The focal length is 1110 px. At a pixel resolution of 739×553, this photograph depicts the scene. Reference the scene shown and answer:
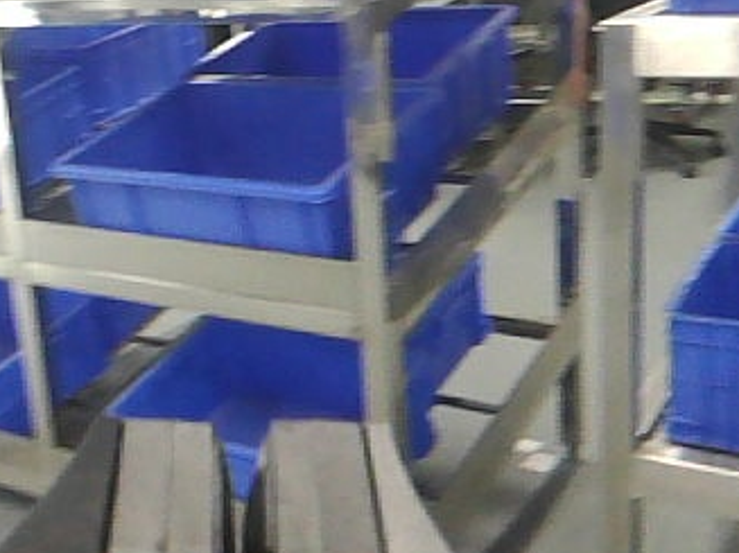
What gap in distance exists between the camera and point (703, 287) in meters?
1.469

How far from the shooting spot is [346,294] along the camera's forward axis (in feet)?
4.704

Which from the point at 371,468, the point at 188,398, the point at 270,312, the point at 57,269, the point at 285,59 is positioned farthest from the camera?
the point at 285,59

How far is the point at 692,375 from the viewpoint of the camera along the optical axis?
1361mm

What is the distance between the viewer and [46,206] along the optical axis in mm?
1718

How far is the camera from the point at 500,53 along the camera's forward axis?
185.3 centimetres

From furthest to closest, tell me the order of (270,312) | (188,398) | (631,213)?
(188,398) > (270,312) > (631,213)

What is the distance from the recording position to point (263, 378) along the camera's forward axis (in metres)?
1.907

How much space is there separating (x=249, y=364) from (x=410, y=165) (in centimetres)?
52.7

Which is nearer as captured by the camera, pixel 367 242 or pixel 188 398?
pixel 367 242

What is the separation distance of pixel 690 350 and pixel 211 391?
845mm

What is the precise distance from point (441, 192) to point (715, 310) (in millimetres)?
405

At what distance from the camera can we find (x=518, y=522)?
76.68 inches

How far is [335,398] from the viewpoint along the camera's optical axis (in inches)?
72.56

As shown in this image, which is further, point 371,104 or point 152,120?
point 152,120

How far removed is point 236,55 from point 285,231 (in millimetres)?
562

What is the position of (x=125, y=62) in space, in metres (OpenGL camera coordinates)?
(-0.484, 0.431, -2.180)

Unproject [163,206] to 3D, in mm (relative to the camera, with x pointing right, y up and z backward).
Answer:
(-284, 98, -1529)

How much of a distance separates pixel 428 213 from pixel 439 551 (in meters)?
1.553

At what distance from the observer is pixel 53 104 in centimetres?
199.3

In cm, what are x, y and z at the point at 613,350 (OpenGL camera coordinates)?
(26.7, -8.2, -129.7)

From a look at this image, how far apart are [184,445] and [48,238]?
64.34 inches

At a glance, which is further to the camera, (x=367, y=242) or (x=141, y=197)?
(x=141, y=197)
